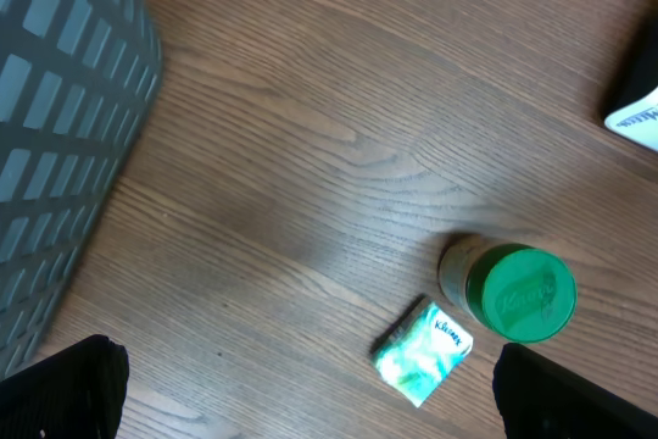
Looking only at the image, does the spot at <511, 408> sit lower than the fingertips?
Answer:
Yes.
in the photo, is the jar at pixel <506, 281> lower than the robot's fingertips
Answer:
No.
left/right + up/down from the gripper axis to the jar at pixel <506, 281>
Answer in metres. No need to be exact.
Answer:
0.13 metres right / 0.08 metres down.
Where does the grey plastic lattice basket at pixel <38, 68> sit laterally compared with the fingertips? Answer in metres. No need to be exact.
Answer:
0.11 metres left.
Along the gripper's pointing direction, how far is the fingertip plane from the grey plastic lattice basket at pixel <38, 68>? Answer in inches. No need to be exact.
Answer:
4 inches.
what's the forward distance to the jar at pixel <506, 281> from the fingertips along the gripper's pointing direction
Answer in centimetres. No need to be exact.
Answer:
15 centimetres.
